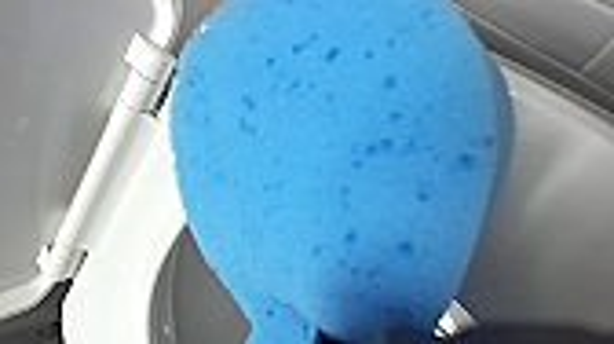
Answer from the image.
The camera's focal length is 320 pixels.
Compare the depth of point 49,177 and point 202,294. Which is farther?
point 202,294

What's the range from the camera to point 144,301? Give it in m. Roughly is fine. Digits only.
0.24

checking depth order, point 89,268 or point 82,107 nearer the camera?
point 82,107

Need depth of point 148,148 from the camera. Give it in m. Roughly is fine. Digits only.
0.22

what depth is point 115,214 at
Give it in m. Roughly is fine. Digits only.
0.24

what is distance between point 144,301 and point 148,148
Give it in m. Roughly is fine. Digits only.
0.11

I need the actual distance from point 202,294 to point 89,268, not the on-screen one. Give it in m. Roughly is fine. Digits only.
0.10

